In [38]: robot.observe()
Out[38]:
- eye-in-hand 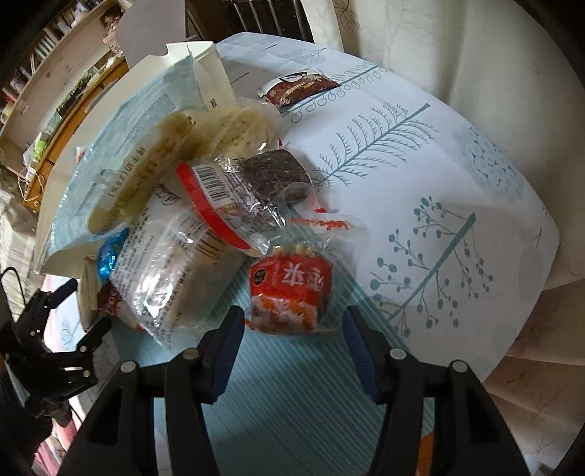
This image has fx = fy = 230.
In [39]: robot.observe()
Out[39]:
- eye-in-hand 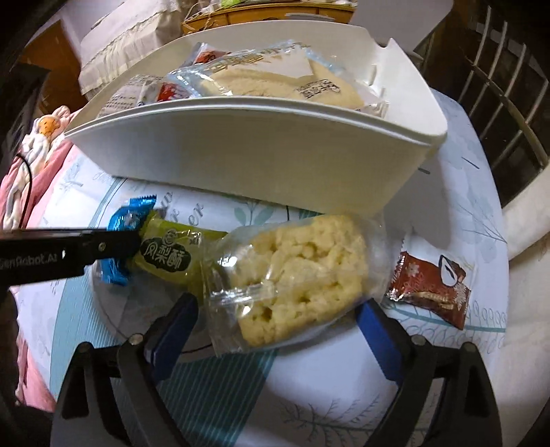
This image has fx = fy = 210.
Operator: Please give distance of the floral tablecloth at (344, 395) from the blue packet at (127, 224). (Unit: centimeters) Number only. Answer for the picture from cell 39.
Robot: 18.7
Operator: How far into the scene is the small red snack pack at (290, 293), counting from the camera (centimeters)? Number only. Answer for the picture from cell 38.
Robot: 10.8
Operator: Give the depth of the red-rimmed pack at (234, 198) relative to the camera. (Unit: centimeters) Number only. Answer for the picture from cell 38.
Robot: 13.6
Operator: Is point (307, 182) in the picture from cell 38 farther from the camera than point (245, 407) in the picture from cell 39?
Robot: Yes.
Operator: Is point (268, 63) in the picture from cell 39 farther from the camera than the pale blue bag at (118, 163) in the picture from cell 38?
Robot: Yes.
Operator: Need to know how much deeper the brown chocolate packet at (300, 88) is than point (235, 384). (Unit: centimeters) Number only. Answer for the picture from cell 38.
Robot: 3.9
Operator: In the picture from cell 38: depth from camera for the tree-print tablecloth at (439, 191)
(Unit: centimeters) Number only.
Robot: 13.3
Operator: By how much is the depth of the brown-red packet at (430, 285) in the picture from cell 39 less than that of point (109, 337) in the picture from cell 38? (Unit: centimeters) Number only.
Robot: 7.0
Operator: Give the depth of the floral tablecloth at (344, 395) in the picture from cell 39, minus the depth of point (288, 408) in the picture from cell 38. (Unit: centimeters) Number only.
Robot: -2.8
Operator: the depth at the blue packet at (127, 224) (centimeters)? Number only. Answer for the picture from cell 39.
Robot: 13.1
